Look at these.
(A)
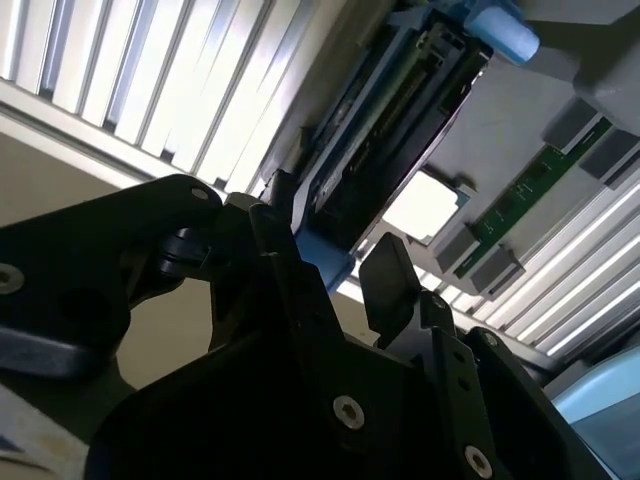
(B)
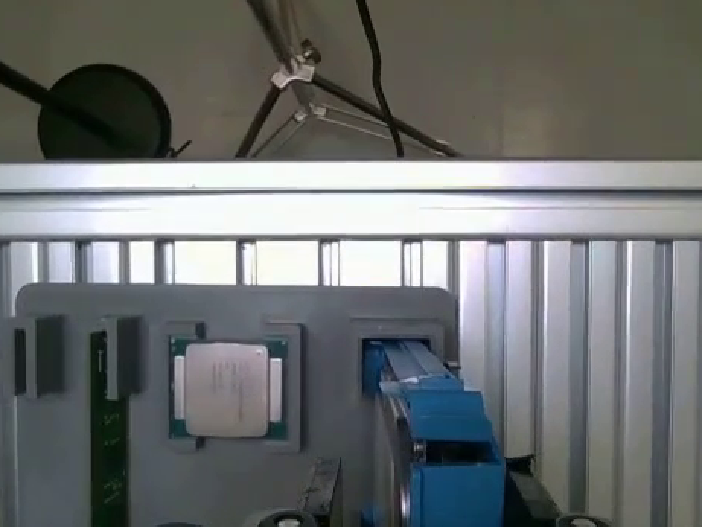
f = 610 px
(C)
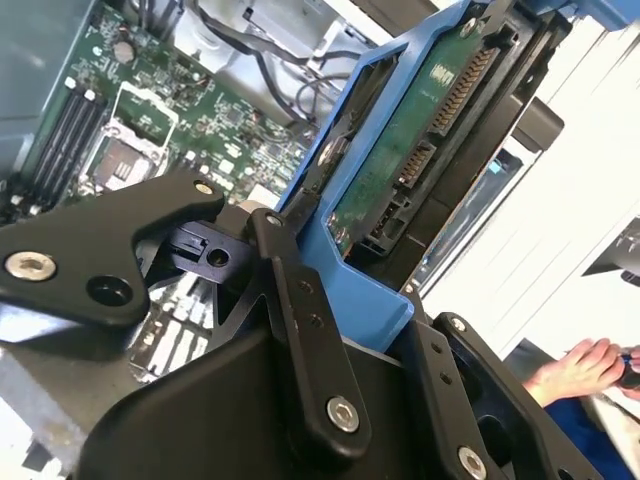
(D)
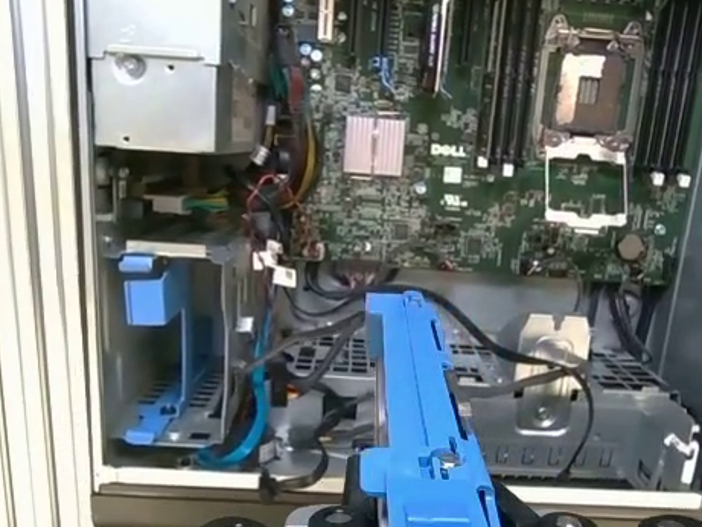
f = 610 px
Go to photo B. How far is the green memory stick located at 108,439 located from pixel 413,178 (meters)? ~0.185 m
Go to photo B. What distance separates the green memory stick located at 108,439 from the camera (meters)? ~0.267 m
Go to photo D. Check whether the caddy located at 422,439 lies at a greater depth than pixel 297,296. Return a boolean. false
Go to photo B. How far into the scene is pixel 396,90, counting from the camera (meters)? ~1.090 m
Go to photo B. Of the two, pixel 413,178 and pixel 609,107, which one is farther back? pixel 609,107
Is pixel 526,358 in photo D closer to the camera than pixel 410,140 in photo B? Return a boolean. true
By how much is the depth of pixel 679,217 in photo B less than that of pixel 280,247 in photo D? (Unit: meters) 0.140 m
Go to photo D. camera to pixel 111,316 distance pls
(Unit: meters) ~0.362 m
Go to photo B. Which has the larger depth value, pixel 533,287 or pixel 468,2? pixel 468,2
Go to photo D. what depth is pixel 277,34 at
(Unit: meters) ~0.403 m
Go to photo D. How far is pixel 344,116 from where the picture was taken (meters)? ~0.462 m
